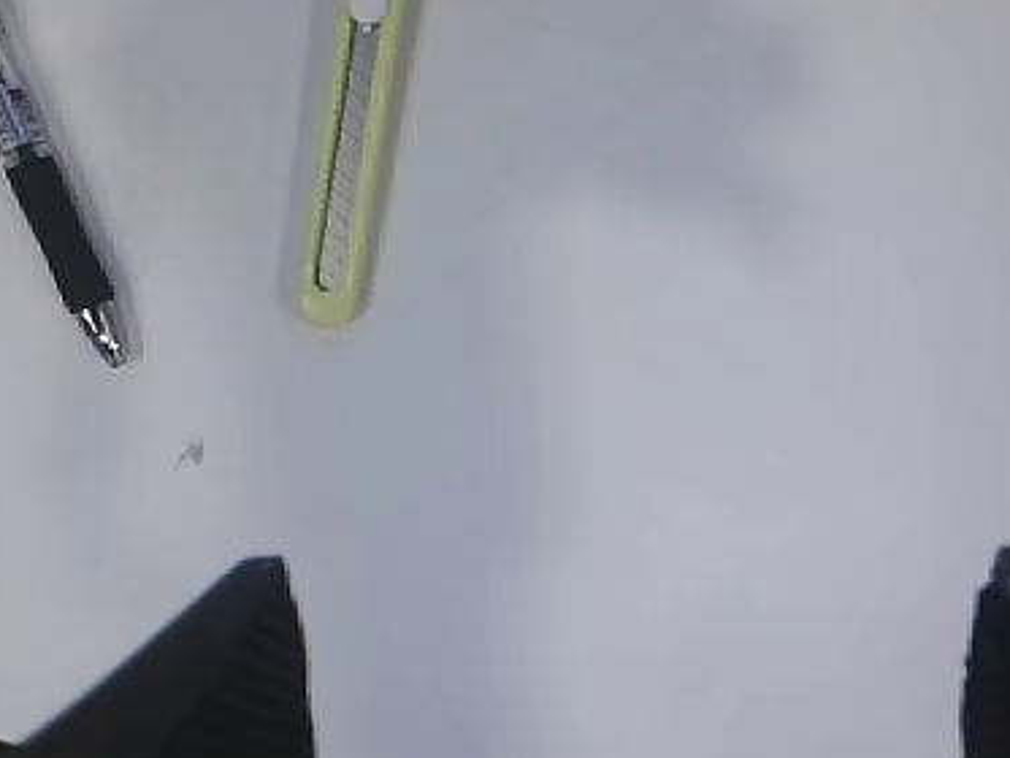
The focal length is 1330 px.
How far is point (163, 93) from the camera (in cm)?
33.2
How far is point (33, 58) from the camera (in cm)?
33.2
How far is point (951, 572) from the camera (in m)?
0.34
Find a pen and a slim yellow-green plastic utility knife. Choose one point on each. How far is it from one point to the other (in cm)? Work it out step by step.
Pen: pixel (6, 112), depth ≈ 32.1 cm
Slim yellow-green plastic utility knife: pixel (361, 90), depth ≈ 32.5 cm
Offset across the image ≈ 8.4 cm
Depth offset = 32.5 − 32.1 = 0.4 cm
Total distance = √(offset across the image² + depth offset²) = √(8.4² + 0.4²) = 8.4 cm
